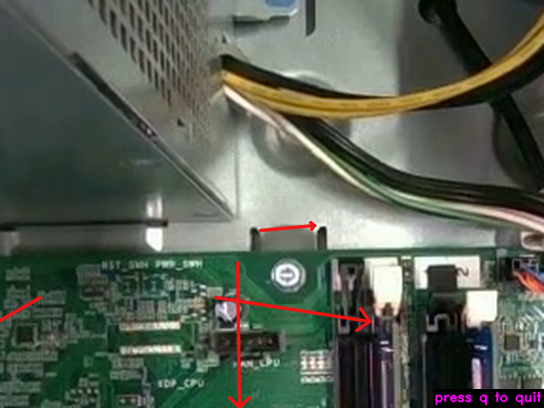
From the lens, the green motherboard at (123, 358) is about 7.3 inches away.
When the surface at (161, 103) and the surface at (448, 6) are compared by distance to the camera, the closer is the surface at (161, 103).
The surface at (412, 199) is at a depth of 7.2 inches.
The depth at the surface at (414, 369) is 6.6 inches.
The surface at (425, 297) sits 6.7 inches from the camera.
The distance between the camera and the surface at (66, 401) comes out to 7.3 inches.
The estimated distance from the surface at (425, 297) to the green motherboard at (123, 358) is 3.0 inches.
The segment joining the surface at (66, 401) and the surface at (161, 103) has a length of 4.0 inches.
